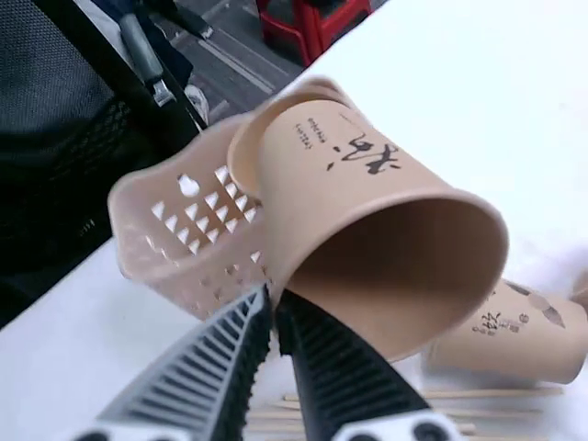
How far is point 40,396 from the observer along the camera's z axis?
35.6 centimetres

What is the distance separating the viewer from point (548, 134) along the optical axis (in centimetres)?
36.7

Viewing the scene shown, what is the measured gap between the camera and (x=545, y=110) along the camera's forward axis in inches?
14.82

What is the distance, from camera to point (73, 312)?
1.253ft

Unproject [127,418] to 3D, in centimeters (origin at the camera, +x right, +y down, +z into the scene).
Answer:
(-3.1, 4.0, 8.2)

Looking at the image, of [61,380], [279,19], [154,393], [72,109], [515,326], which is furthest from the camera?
[279,19]

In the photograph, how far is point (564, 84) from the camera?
1.257 ft

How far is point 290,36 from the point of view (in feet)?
4.583

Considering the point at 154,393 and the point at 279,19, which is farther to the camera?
the point at 279,19

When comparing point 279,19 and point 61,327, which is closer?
point 61,327

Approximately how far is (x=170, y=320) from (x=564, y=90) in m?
0.408

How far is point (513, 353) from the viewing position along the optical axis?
249mm

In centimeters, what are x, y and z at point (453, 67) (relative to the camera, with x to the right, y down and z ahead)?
(16.6, -14.7, 41.5)

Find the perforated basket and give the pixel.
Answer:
(175,234)

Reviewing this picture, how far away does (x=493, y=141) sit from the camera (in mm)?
376

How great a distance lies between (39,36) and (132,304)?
12.81 inches

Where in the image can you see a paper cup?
(367, 211)

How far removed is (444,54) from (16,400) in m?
0.512

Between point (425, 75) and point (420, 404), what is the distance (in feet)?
1.290
